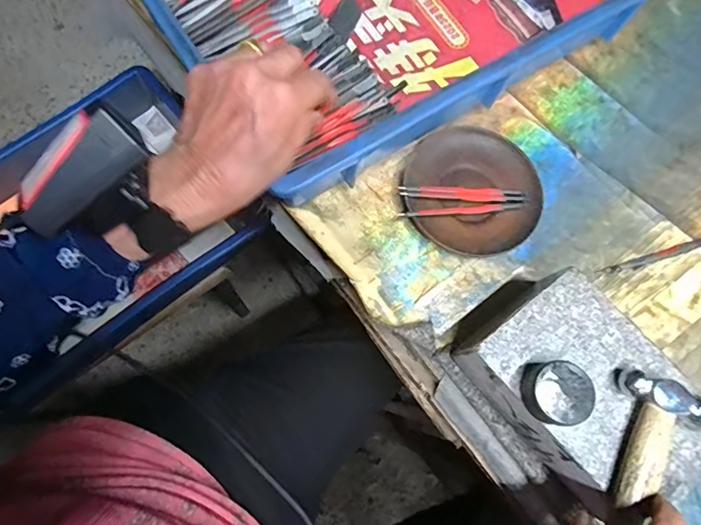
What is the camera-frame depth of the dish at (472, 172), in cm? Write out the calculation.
Edges: (398, 191), (543, 191)
True span parallel to the image plane ≈ 12.3 cm
Span in pixels = 543 − 398 = 145 px
Focal length ≈ 470 px
Distance = focal length × true span ÷ span in pixels = 470 × 12.3 ÷ 145 = 39.9 cm
